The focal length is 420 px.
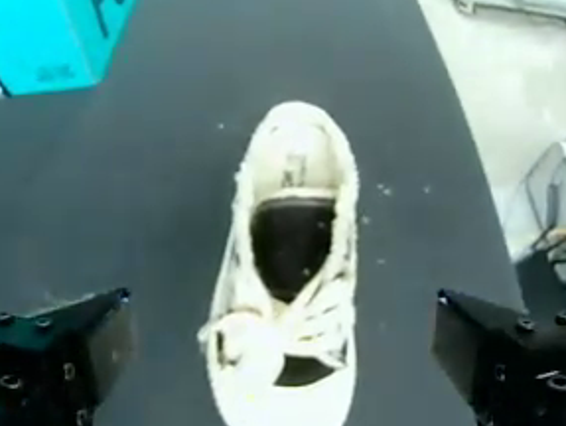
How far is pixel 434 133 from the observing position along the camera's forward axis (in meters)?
0.388

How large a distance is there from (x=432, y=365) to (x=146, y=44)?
452 millimetres

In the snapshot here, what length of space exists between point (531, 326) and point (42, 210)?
393 mm

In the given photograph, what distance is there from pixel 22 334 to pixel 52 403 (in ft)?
0.051

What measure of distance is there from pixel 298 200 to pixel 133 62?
0.992 ft

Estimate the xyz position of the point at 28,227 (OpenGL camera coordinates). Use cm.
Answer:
(-23.9, -2.1, -34.2)

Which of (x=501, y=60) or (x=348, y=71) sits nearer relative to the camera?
(x=348, y=71)

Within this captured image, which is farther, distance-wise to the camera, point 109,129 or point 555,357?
point 109,129

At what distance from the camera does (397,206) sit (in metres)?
0.351

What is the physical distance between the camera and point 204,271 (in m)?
0.326

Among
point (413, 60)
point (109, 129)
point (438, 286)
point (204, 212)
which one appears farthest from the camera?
point (413, 60)

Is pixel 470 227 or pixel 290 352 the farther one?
pixel 470 227

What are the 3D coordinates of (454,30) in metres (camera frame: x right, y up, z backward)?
(0.736, 0.753, -1.542)

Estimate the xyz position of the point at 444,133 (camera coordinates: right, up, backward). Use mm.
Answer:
(161, 76, -388)

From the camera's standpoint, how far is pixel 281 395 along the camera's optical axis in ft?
0.762

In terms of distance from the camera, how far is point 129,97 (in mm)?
413

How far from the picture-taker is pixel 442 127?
1.285 ft

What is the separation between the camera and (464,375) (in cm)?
9.1

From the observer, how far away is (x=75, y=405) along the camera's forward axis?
0.073 metres

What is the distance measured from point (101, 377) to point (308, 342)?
6.34 inches

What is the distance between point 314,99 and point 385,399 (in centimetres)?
28.7

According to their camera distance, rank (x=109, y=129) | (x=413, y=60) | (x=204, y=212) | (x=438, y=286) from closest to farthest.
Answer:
(x=438, y=286)
(x=204, y=212)
(x=109, y=129)
(x=413, y=60)

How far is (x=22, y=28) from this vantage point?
33.3 cm
